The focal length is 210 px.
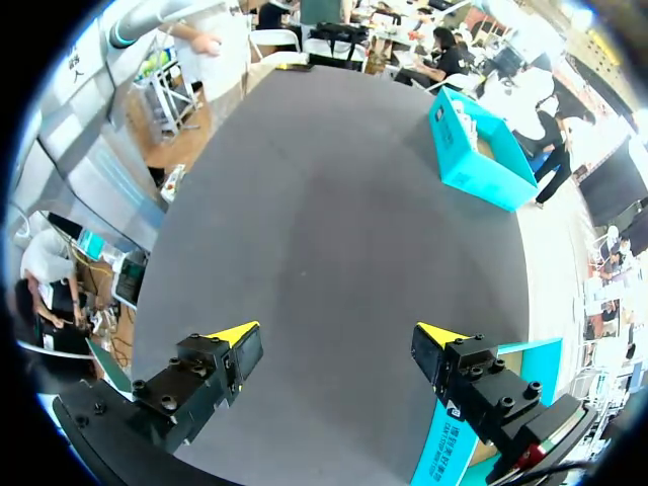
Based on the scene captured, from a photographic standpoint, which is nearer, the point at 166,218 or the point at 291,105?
the point at 166,218

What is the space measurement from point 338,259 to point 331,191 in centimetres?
14.9

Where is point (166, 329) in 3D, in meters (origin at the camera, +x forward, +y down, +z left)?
(0.290, 0.156, 0.332)

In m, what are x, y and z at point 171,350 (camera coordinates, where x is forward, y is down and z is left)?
(0.278, 0.194, 0.317)

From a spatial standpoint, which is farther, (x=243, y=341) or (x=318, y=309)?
(x=318, y=309)

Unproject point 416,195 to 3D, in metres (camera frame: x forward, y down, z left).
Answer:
(0.471, -0.126, -0.185)

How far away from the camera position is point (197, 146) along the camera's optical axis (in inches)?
53.21

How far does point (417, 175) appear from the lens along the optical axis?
0.496m

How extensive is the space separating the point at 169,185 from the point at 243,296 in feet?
2.919

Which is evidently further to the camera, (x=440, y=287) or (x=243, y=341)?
(x=440, y=287)

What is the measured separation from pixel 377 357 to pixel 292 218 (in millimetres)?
306

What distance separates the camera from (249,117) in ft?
1.645

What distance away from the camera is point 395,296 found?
14.99 inches

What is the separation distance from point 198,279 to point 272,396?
0.821 feet

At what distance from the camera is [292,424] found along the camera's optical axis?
0.895 feet

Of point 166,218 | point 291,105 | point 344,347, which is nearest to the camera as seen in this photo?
point 344,347

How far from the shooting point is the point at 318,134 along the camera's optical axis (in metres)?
0.501

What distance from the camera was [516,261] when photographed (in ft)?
1.508

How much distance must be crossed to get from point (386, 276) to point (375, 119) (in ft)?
1.564

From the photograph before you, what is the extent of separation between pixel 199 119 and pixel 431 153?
2.132m

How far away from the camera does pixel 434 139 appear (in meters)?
0.564

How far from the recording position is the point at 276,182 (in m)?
0.431

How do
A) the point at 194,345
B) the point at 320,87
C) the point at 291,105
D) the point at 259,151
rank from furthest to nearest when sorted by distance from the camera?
the point at 320,87
the point at 291,105
the point at 259,151
the point at 194,345
